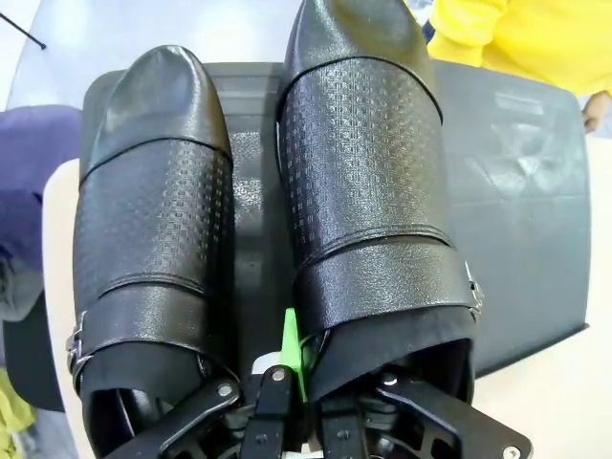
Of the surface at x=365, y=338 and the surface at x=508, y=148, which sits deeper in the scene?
It would be the surface at x=508, y=148.
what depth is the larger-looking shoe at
12 centimeters.
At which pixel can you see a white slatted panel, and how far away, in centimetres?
I can't find the white slatted panel in this picture.
